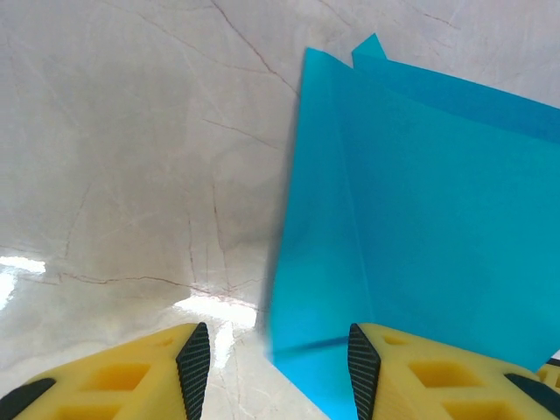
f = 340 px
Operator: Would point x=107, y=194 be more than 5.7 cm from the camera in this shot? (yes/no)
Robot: yes
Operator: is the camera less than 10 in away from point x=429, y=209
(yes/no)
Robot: yes
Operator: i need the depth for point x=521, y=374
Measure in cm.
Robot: Looks like 6.2 cm.
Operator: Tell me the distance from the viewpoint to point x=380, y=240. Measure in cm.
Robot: 12.5 cm from the camera.
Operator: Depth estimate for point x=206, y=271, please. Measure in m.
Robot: Somewhere near 0.107 m.
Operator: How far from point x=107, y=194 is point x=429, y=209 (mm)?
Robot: Somewhere around 106 mm.
